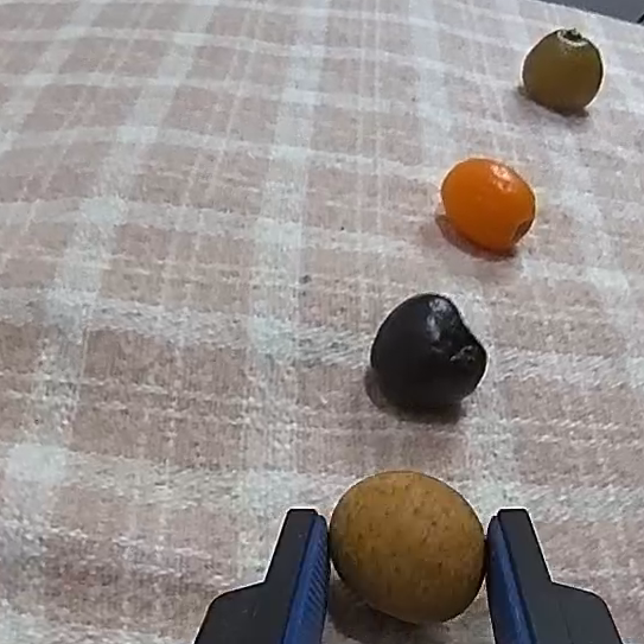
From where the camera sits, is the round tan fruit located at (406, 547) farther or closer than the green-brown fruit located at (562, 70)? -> closer
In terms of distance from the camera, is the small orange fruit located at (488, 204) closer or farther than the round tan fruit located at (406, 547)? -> farther
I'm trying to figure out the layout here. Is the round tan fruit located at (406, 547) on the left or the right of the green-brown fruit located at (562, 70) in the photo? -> left
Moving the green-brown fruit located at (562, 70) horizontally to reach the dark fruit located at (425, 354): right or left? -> left
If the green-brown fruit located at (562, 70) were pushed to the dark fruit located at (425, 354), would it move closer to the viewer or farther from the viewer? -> closer
